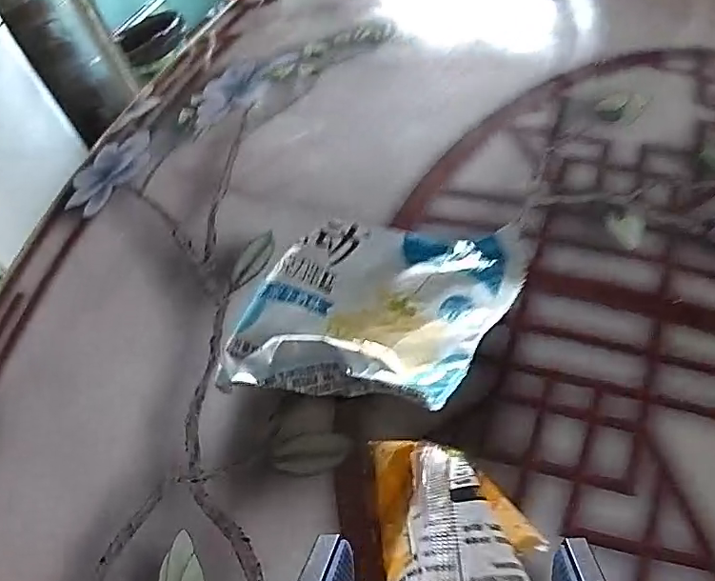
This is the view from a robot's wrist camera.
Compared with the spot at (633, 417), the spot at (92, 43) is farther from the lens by 137.0 centimetres.
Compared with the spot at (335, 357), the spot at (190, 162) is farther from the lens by 12.0 centimetres.
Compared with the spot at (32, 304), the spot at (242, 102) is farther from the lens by 4.9 centimetres.
